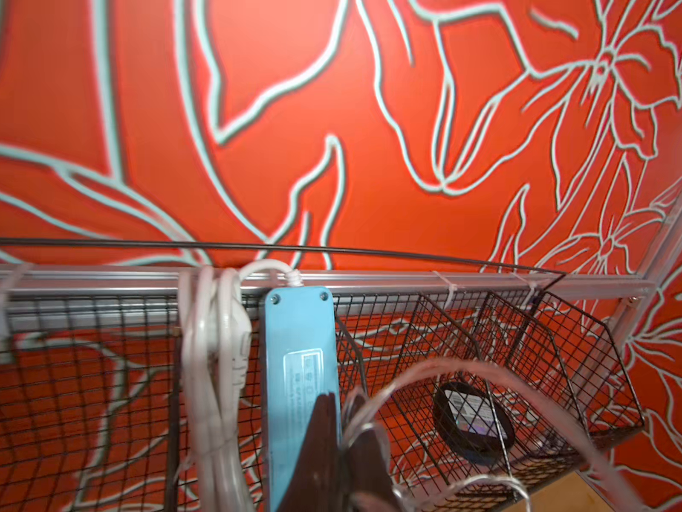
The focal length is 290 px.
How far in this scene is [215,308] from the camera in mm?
162

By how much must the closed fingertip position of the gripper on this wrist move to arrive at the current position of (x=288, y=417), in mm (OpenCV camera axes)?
(-35, 48, 89)

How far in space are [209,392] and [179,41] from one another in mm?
191

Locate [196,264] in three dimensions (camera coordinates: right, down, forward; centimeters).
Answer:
(-11.3, 0.6, 22.7)

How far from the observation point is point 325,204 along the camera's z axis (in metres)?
0.252

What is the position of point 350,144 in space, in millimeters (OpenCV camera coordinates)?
(9, -88, 239)

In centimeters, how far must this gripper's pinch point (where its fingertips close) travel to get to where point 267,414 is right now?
10.8

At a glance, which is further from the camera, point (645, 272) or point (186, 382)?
point (645, 272)

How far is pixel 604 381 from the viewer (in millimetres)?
632

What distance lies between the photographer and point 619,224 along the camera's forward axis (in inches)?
18.69

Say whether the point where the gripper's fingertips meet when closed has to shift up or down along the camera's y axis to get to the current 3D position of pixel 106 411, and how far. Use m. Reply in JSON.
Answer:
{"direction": "down", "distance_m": 0.076}

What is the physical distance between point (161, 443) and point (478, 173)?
41.2 centimetres

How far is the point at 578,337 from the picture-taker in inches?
23.11

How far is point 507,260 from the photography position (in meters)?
0.392

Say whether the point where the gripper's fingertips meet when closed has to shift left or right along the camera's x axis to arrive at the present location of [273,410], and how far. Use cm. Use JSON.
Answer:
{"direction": "left", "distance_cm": 4.4}

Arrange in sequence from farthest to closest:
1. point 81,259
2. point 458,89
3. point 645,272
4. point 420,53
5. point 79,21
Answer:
point 645,272 > point 458,89 > point 420,53 > point 81,259 > point 79,21

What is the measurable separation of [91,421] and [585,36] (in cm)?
58.3

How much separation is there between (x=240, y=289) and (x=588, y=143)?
1.470ft

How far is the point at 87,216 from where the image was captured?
0.614 ft

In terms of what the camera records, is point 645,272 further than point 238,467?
Yes

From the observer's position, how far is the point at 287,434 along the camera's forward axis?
0.184 metres

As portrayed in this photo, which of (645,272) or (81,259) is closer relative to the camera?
(81,259)

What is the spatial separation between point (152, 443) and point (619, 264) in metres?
0.767

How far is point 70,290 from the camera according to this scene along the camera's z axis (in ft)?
0.586

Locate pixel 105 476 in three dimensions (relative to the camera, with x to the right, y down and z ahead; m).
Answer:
(-0.218, 0.191, 0.276)

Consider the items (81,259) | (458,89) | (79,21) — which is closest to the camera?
(79,21)

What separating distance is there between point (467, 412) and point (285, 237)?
259mm
